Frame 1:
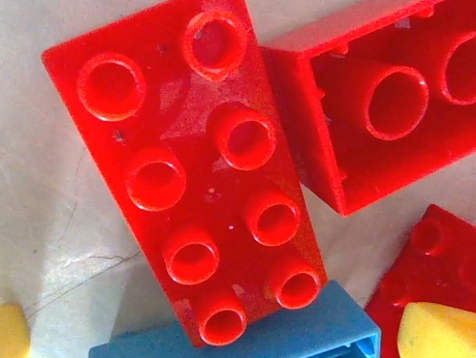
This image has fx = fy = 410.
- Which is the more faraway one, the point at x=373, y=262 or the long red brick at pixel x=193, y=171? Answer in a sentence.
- The point at x=373, y=262 is deeper.
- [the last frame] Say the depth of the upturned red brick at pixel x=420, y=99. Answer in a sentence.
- The camera is 7.4 centimeters from the upturned red brick at pixel x=420, y=99.
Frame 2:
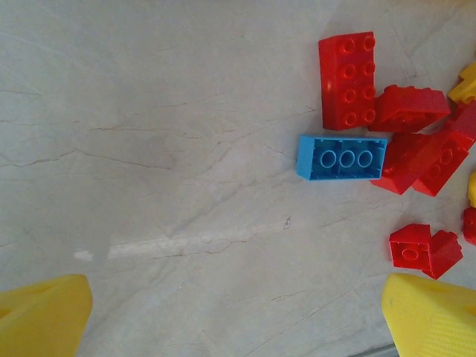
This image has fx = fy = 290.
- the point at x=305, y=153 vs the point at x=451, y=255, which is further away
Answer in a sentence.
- The point at x=451, y=255 is deeper.
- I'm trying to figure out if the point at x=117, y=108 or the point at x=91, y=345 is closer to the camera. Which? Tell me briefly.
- Looks like the point at x=117, y=108.
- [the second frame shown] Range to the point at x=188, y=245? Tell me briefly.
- 22.0 centimeters or so.
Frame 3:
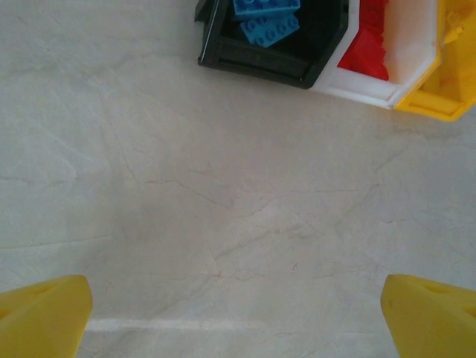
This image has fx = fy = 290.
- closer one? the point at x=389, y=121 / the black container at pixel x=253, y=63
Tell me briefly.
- The black container at pixel x=253, y=63, it seems.
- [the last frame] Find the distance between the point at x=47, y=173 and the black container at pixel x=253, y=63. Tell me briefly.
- roughly 20.1 centimeters
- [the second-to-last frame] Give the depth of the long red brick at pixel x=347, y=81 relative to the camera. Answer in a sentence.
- It's 20.0 centimeters away.
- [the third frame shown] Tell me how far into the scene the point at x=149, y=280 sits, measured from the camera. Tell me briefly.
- Maybe 26.2 centimeters.
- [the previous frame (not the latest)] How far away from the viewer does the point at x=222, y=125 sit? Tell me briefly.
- 20.4 centimeters from the camera.
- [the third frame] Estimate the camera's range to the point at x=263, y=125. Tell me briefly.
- 31.1 centimeters, roughly.
